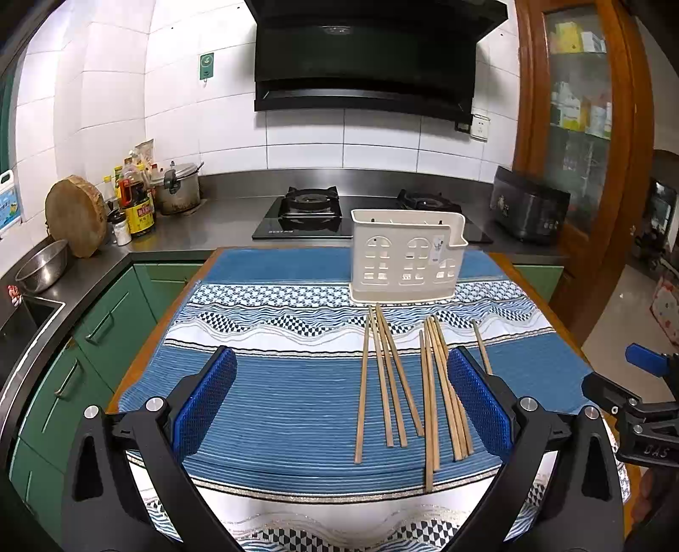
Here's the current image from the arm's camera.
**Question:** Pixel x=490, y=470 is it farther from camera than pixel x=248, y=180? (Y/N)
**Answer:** N.

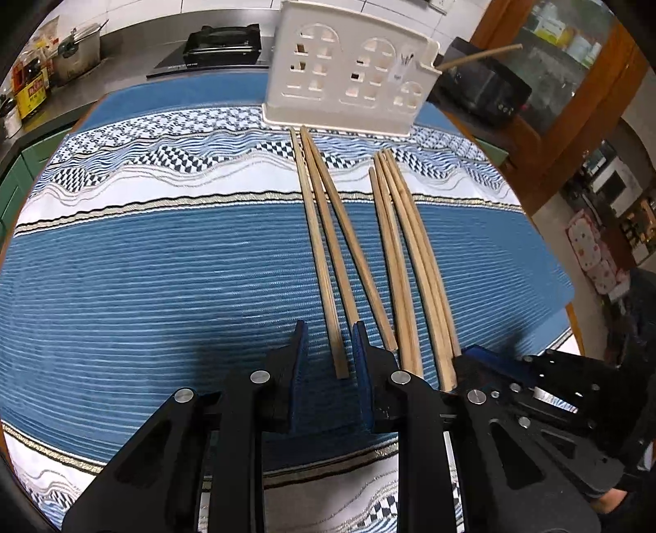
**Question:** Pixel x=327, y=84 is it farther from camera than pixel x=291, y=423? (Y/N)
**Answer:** Y.

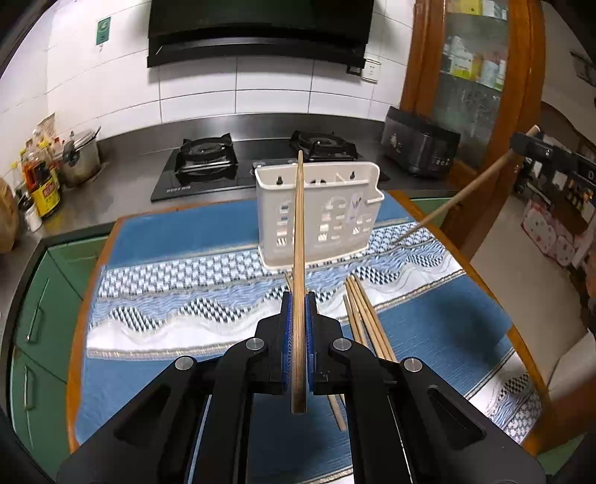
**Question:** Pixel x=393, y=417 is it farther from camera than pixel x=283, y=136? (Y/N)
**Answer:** N.

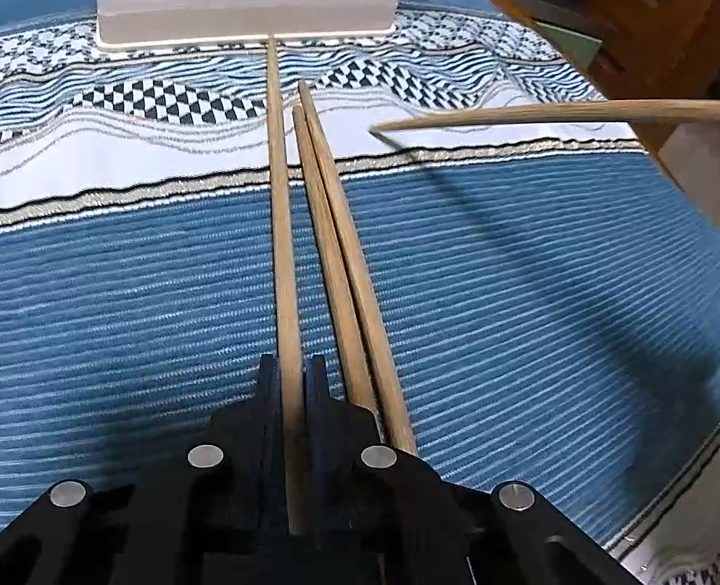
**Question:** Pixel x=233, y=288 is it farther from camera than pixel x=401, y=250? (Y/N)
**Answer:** N.

